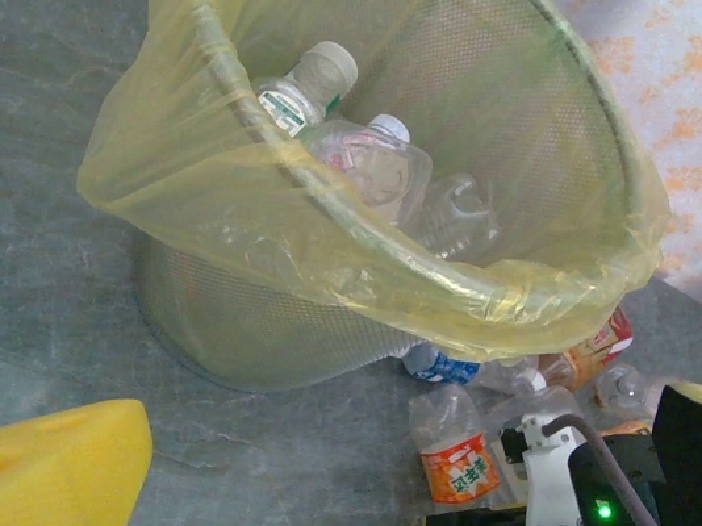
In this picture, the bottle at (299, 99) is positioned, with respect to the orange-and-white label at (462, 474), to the left.
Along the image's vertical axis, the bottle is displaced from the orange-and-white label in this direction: up.
